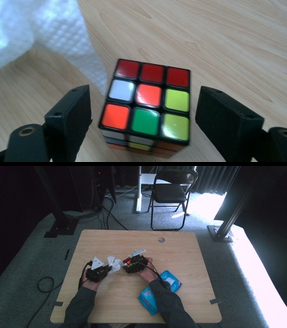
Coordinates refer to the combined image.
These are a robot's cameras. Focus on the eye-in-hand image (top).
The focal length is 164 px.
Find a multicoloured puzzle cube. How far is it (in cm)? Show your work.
Position in the image: (145, 107)
Endpoints: (106, 100), (189, 113)
Size in pixels = sqrt((189 - 106)^2 + (113 - 100)^2) = 84 px
Physical size ≈ 5.2 cm
Distance from the camera = focal length * physical size / size in pixels = 164 * 5.2 / 84 = 10.2 cm
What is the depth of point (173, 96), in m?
0.105
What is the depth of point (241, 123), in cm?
6.8
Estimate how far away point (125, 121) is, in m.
0.100
